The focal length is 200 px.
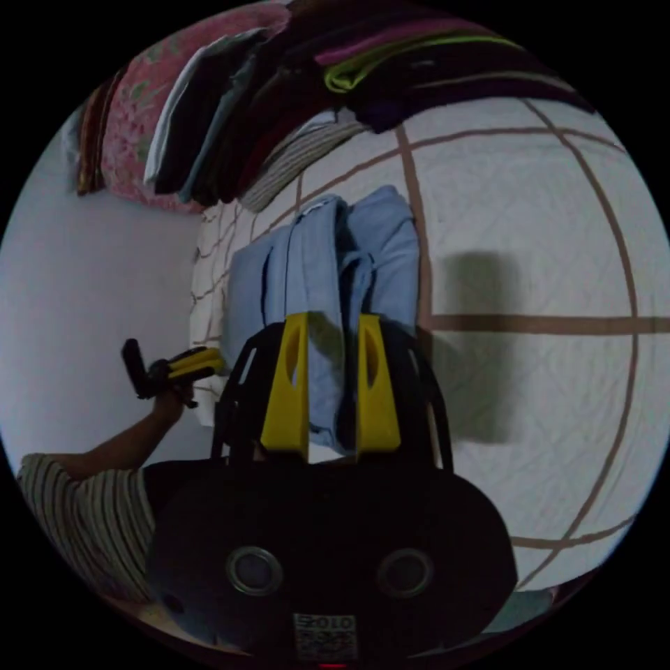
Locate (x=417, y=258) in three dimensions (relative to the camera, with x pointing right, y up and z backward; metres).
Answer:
(0.081, 0.084, -0.176)

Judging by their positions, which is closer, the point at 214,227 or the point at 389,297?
the point at 389,297

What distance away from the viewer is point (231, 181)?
31.2 cm

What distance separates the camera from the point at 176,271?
2.701 feet

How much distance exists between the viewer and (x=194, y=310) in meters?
0.892

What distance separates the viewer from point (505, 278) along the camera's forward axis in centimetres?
12.8

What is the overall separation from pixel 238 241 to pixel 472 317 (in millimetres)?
682

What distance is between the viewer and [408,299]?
18.2 centimetres

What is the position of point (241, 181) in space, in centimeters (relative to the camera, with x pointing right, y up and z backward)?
(-21.4, 36.4, -32.3)

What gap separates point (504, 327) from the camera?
131 millimetres

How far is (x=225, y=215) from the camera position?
721mm

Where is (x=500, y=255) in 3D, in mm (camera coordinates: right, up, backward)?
(146, 78, -129)

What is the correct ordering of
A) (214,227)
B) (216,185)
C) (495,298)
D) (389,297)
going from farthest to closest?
(214,227)
(216,185)
(389,297)
(495,298)

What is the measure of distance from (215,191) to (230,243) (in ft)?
1.039

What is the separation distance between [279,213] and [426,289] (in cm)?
37.9

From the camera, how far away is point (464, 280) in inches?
6.06

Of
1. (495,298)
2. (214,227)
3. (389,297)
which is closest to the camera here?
(495,298)

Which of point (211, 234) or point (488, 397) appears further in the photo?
point (211, 234)

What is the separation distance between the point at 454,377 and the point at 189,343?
3.928 ft

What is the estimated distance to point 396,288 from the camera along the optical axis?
0.618 feet

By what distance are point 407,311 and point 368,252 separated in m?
0.081

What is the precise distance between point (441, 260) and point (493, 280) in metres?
0.054

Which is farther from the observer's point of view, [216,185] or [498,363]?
[216,185]
